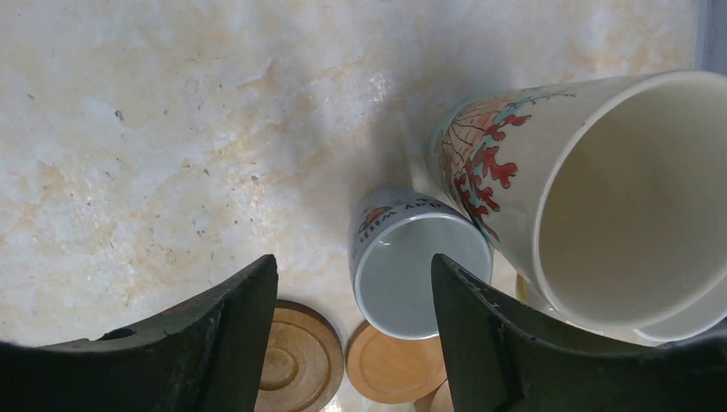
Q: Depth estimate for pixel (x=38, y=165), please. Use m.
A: 0.215 metres
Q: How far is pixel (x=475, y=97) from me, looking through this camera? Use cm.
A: 23.2 centimetres
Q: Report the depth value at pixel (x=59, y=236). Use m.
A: 0.229 metres
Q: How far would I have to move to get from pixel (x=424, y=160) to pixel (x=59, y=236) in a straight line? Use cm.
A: 23.8 centimetres
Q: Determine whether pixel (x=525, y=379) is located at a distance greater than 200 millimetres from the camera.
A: nope
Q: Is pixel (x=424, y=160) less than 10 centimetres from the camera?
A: nope
